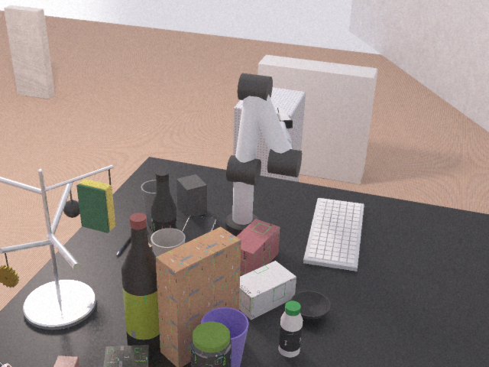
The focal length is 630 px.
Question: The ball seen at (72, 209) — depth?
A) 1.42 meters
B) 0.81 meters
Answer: A

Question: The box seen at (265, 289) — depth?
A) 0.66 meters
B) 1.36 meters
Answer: B

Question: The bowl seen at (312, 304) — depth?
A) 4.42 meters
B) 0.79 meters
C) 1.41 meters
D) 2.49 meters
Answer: C

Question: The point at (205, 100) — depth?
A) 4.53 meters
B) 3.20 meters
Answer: A

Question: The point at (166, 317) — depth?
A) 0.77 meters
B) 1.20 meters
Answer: B

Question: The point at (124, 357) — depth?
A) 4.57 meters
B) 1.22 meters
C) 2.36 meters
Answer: B

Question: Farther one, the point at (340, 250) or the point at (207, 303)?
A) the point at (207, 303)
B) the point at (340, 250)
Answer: B

